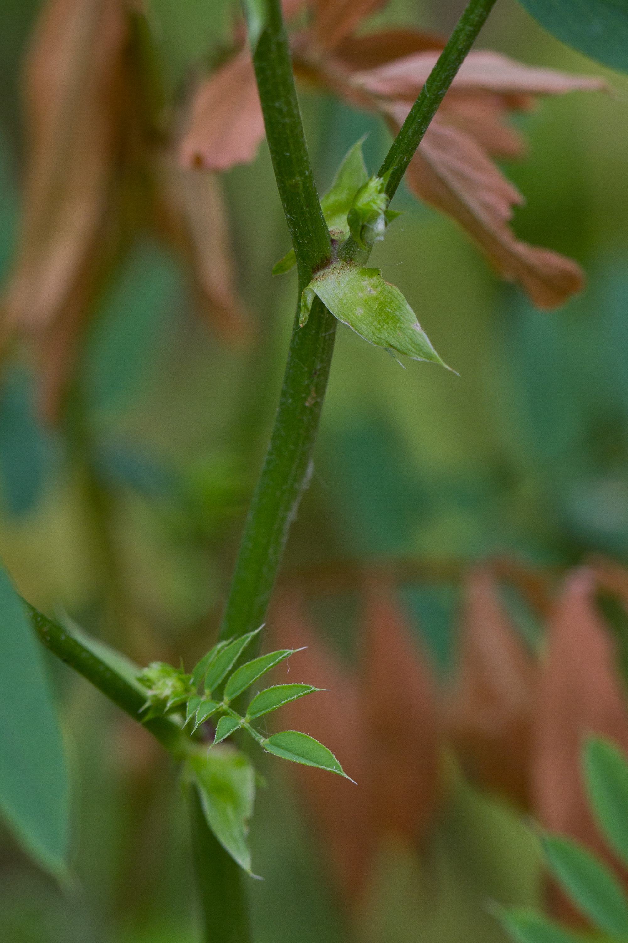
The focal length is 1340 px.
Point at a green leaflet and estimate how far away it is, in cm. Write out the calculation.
Location: (370, 309)
Opposite edges: (315, 275), (449, 368)
Apparent span = sqrt((449 - 315)^2 + (368 - 275)^2) = 163 px
Real span: about 1.6 cm
Distance = focal length * real span / apparent span = 1340 * 1.6 / 163 = 13.2 cm
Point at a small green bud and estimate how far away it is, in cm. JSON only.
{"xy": [369, 213], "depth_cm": 13.1}
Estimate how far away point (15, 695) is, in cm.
12.9
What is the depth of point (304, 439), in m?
0.145
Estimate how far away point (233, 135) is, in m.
0.174
